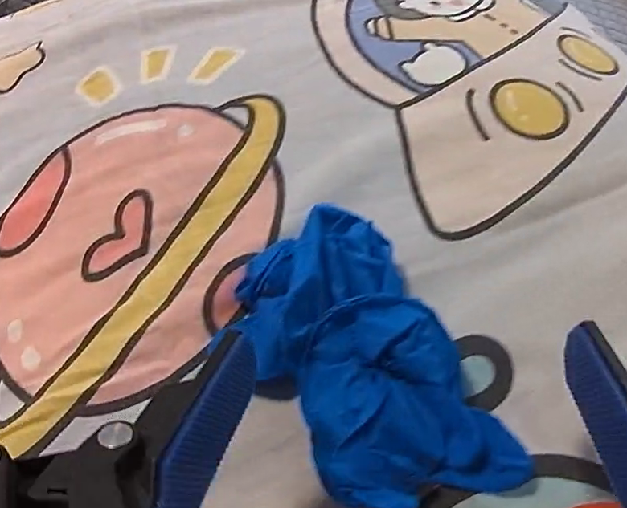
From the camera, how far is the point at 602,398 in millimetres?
84

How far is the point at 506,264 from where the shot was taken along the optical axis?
19.0 centimetres

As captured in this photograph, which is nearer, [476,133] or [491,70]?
[476,133]

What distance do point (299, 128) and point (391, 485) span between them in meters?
0.169

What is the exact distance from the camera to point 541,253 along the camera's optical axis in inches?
7.52

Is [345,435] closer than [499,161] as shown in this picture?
Yes

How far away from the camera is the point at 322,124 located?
0.239 meters

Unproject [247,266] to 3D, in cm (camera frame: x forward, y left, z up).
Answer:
(18.7, 2.5, -0.5)

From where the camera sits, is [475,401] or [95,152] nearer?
[475,401]

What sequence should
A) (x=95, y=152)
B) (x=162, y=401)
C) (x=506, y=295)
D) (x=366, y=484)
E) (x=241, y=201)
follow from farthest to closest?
(x=95, y=152)
(x=241, y=201)
(x=506, y=295)
(x=366, y=484)
(x=162, y=401)

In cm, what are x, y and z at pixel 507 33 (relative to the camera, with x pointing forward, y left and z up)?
(28.4, -12.4, 14.6)

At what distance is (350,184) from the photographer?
217 mm

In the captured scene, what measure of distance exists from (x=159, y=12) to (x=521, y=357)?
0.313 meters

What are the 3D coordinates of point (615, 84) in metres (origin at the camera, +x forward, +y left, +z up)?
(0.254, -0.186, 0.105)

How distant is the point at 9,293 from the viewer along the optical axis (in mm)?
191

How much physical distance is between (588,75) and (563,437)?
0.225 meters

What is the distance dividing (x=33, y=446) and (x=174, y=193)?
0.125 metres

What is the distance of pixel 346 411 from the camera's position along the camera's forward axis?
147 millimetres

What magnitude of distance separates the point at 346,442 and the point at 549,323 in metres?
0.092

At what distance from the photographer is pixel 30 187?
0.736 feet

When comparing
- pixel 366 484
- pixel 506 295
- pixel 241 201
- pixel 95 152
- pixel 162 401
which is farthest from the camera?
pixel 95 152

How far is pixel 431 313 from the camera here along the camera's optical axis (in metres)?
0.156

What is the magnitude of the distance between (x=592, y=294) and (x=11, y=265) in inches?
10.00
